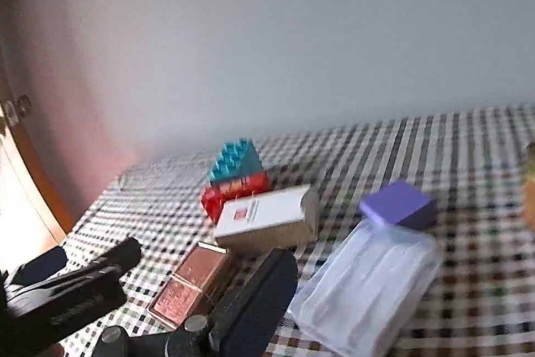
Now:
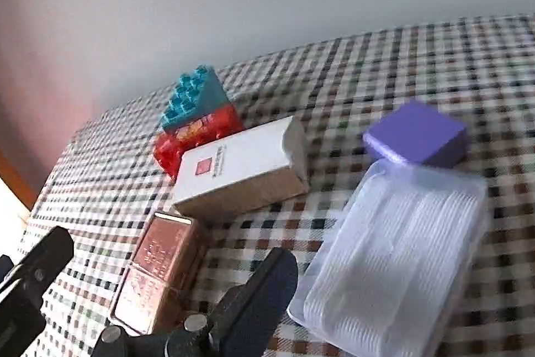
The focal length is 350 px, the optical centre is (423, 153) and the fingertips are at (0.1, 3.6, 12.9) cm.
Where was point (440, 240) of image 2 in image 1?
[397, 275]
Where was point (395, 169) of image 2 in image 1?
[376, 226]
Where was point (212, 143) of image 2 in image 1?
[248, 198]
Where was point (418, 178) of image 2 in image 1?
[390, 234]
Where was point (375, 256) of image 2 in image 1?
[351, 283]
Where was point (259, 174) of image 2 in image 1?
[281, 223]
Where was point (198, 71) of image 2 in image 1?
[240, 141]
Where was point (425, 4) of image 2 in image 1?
[426, 98]
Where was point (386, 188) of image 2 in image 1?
[367, 239]
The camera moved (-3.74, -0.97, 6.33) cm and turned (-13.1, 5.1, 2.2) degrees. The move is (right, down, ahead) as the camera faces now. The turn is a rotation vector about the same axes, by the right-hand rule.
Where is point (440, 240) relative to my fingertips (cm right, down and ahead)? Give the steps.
Match in image 1: (397, 275)
Lens distortion: small
With the camera's turn undone = (397, 275) rotated by (13.1, -5.1, -2.2) degrees = (370, 193)
Shift in x = 370 − 440 = -70 px
Pixels from centre = 370 − 423 = -53 px
Depth = (focal length × move right − pixels from centre × move ahead) ÷ shift = (350 × (-3.74) − (-53) × 6.33) ÷ (-70) = (-1309 − (-335.49)) ÷ (-70) = -973.51 ÷ (-70) = 13.9 cm
Right of the camera = (x − centre x) × depth ÷ focal length = (440 − 423) × 13.9 ÷ 350 = 0.7 cm
Down from the camera = (y − centre y) × depth ÷ focal length = (240 − 153) × 13.9 ÷ 350 = 3.5 cm
Offset = (right, down, depth) − fingertips = (0.7, 3.5, 13.9) − (0.1, 3.6, 12.9) = (0.6, -0.1, 1.0) cm
Would the fingertips close on that exact spot? maybe
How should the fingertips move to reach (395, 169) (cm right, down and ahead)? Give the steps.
Match in image 1: (376, 226)
Lens distortion: small
With the camera's turn undone = (376, 226) rotated by (13.1, -5.1, -2.2) degrees = (346, 148)
Shift in x = 346 − 395 = -49 px
Pixels from centre = 346 − 423 = -77 px
Depth = (focal length × move right − pixels from centre × move ahead) ÷ shift = (350 × (-3.74) − (-77) × 6.33) ÷ (-49) = (-1309 − (-487.41)) ÷ (-49) = -821.59 ÷ (-49) = 16.8 cm
Right of the camera = (x − centre x) × depth ÷ focal length = (395 − 423) × 16.8 ÷ 350 = -1.3 cm
Down from the camera = (y − centre y) × depth ÷ focal length = (169 − 153) × 16.8 ÷ 350 = 0.8 cm
Offset = (right, down, depth) − fingertips = (-1.3, 0.8, 16.8) − (0.1, 3.6, 12.9) = (-1.4, -2.8, 3.9) cm
Would the fingertips close on that exact spot? no
